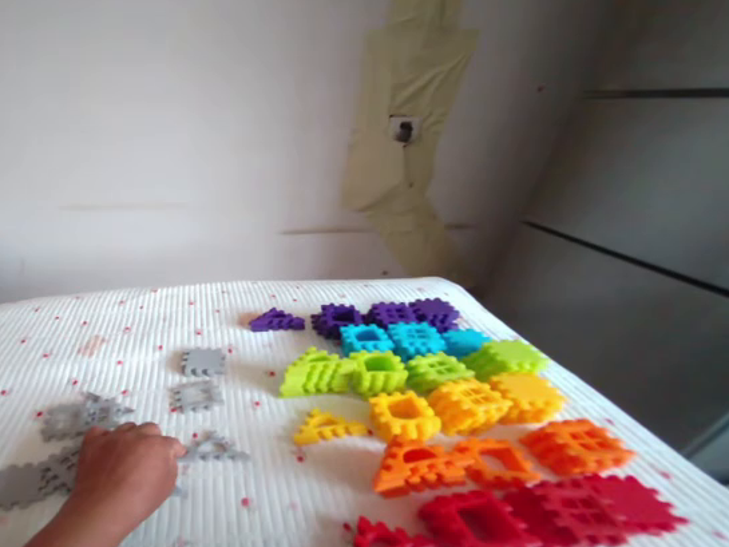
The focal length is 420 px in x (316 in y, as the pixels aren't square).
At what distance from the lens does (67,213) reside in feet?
3.793

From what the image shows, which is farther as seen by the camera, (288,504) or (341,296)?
(341,296)

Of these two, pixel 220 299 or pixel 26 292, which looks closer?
pixel 220 299

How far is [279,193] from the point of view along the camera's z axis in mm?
1300

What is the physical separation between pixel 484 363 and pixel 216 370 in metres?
0.304

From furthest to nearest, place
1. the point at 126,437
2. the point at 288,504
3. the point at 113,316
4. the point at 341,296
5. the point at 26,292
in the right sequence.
the point at 26,292, the point at 341,296, the point at 113,316, the point at 288,504, the point at 126,437

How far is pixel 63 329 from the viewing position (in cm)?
50.5

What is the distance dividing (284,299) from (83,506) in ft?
1.540

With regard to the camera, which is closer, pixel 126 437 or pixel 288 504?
pixel 126 437

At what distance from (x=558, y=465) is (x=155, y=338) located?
1.507ft

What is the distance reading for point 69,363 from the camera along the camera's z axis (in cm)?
44.9

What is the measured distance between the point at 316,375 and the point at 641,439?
0.316 metres

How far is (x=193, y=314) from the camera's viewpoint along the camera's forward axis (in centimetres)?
59.0

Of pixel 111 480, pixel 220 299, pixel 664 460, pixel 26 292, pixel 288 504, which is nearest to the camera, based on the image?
pixel 111 480

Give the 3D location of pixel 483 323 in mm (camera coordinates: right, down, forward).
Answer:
(159, 98, 698)

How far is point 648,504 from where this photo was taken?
415 millimetres

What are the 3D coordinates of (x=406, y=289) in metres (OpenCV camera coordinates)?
(0.061, 0.037, 0.757)

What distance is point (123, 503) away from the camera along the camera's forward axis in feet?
0.825

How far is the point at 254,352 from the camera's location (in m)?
0.537

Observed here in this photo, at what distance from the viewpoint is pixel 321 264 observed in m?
1.441

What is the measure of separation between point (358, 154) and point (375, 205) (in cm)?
21.2

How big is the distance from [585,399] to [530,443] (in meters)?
0.121

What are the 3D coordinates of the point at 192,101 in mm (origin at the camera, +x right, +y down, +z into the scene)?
(-490, -671, 1169)
